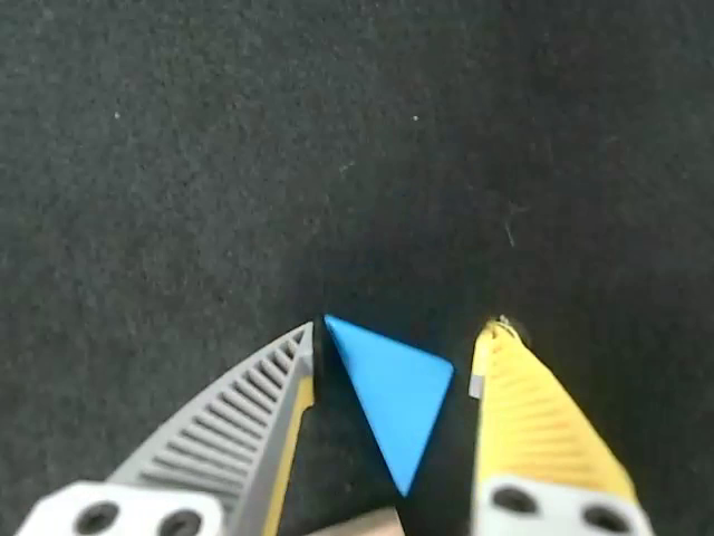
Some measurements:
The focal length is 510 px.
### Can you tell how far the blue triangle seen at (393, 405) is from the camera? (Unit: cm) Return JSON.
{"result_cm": 12.5}

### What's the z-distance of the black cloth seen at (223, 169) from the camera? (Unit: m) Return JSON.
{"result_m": 0.125}

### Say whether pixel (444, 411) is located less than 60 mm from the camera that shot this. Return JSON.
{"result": false}

